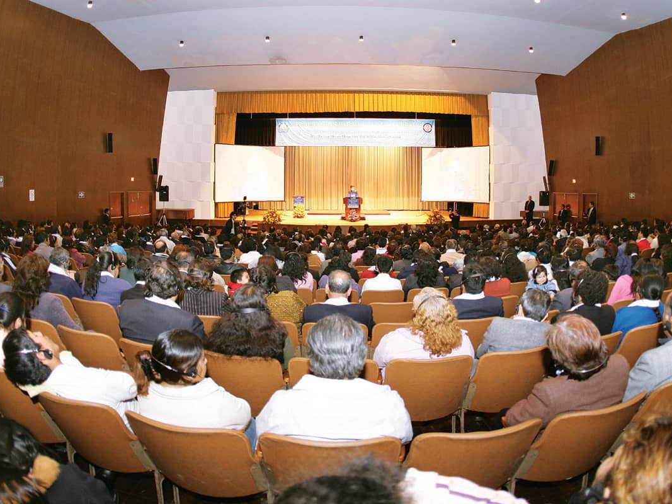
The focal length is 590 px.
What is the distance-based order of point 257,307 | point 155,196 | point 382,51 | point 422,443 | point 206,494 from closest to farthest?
point 422,443, point 206,494, point 257,307, point 382,51, point 155,196

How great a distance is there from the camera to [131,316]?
4.18m

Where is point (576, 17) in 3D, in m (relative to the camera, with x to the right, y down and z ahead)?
(6.05, -5.88, 14.60)

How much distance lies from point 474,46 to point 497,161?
634cm

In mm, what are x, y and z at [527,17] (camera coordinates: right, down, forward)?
(4838, -5908, 14685)

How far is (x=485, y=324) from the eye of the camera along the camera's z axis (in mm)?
4539

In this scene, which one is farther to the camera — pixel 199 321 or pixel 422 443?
pixel 199 321

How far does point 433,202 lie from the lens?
82.6ft

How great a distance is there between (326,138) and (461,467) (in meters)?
21.3

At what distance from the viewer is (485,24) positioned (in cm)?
1493

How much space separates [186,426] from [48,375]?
2.49 feet

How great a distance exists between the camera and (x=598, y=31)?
621 inches

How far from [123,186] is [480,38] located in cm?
1147

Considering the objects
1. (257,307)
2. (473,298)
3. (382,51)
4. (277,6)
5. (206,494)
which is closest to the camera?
(206,494)

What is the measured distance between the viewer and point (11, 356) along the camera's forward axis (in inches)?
108

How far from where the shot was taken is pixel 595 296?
4.34 m

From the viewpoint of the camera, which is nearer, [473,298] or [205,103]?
[473,298]

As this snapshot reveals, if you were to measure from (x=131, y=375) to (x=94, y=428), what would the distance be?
1.47ft

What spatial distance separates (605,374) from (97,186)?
1651 centimetres

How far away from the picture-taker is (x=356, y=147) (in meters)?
25.2

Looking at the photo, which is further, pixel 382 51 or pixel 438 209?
pixel 438 209

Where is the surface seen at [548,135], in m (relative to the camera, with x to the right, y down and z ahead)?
(7.52, -4.13, 20.57)

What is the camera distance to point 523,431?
7.58 feet
